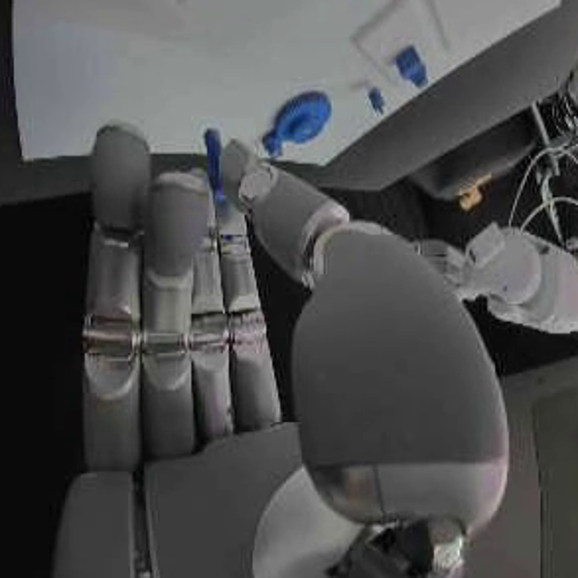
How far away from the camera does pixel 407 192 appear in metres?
2.291

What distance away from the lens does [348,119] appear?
0.301 meters

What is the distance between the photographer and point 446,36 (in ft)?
0.607

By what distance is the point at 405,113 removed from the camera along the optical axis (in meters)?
0.346

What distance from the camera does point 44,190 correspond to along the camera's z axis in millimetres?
177

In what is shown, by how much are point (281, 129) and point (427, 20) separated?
16.1 centimetres

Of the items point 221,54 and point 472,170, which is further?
point 472,170

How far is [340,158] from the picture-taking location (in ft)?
1.453

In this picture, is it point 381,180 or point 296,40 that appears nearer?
point 296,40

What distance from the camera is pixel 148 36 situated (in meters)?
0.107

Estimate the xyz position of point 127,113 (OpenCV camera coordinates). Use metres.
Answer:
(-0.116, -0.100, 0.151)

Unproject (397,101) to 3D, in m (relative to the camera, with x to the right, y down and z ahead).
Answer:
(0.143, -0.193, 0.294)

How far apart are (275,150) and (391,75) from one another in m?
0.141

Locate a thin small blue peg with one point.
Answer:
(216, 160)

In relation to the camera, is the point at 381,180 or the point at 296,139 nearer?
the point at 296,139

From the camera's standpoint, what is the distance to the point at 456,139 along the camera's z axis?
0.538m

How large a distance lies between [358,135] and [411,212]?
220.9 cm

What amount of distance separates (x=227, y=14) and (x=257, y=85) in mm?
71
